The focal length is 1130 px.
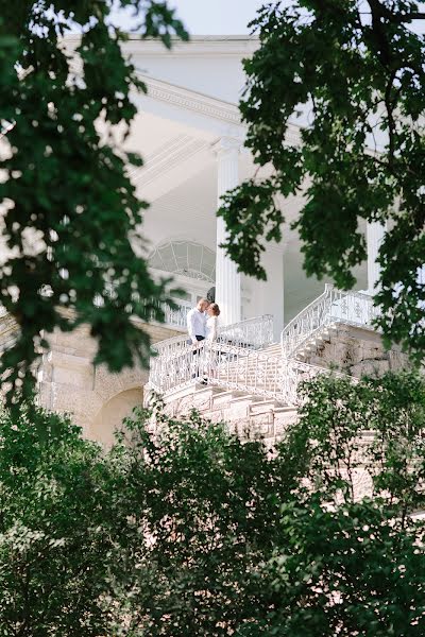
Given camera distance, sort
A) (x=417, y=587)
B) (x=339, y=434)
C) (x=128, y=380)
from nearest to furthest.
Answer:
(x=417, y=587)
(x=339, y=434)
(x=128, y=380)

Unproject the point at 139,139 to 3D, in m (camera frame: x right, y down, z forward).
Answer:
(-1.64, -4.02, 25.44)

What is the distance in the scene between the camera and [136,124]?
24734mm

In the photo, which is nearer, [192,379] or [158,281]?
[158,281]

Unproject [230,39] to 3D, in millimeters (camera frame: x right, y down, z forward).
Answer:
(387, -6164, 25016)

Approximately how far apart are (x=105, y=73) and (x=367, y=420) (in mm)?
5441

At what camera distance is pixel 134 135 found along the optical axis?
83.2 feet

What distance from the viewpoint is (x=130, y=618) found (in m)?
9.52

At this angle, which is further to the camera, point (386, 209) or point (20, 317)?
point (386, 209)

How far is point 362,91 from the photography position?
366 inches

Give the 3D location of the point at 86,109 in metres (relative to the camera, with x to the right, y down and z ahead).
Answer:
(-0.64, -1.07, 5.78)

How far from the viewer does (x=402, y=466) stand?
972 cm

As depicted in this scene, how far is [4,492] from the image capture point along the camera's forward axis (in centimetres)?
1099

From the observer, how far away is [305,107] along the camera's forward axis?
25516 mm

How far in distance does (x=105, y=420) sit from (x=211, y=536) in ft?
42.3

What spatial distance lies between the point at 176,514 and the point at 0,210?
1692 cm

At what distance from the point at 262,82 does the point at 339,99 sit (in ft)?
2.10

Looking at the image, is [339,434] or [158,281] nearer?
[158,281]

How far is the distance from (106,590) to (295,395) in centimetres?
687

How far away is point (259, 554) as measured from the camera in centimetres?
921

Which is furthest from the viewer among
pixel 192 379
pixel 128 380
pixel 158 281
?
pixel 128 380

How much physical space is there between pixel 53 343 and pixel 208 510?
37.7 feet

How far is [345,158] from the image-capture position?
29.6ft
